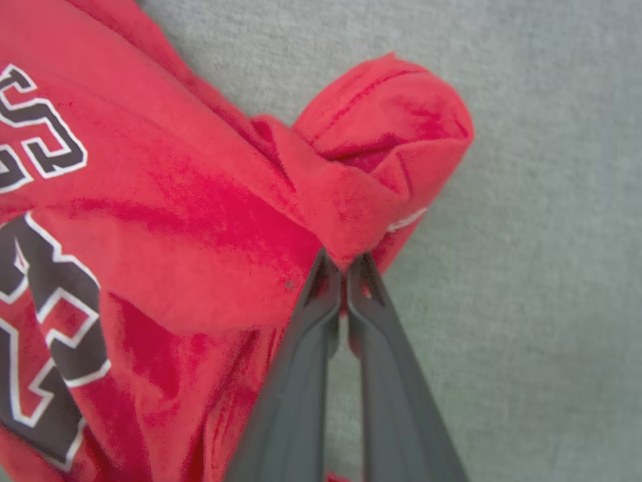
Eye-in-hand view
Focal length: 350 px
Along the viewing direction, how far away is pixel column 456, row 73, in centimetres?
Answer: Roughly 14 cm.
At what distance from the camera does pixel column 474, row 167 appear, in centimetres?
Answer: Roughly 14 cm.
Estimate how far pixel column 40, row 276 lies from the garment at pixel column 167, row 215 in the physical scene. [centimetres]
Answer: Roughly 6 cm.
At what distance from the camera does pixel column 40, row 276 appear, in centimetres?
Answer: Roughly 14 cm.
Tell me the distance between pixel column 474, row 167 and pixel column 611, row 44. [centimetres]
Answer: Roughly 8 cm.
